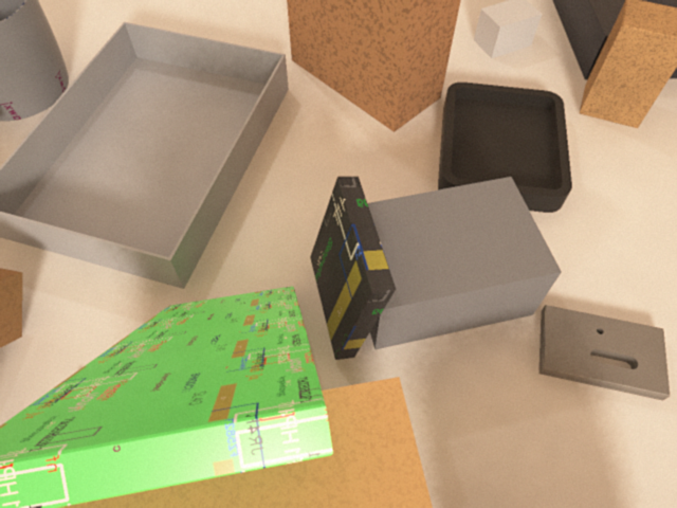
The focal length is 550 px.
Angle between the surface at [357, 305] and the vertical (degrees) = 13
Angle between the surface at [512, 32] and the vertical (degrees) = 0
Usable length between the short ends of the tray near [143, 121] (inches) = 7.4
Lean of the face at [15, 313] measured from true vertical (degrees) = 0
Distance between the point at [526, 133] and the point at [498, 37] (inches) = 3.8
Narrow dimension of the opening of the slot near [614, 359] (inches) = 0.3
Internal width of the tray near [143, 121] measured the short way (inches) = 5.2
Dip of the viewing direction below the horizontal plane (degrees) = 57
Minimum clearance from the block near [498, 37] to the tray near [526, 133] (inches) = 2.1
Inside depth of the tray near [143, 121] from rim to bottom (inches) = 1.2
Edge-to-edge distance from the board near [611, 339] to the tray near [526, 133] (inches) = 3.0
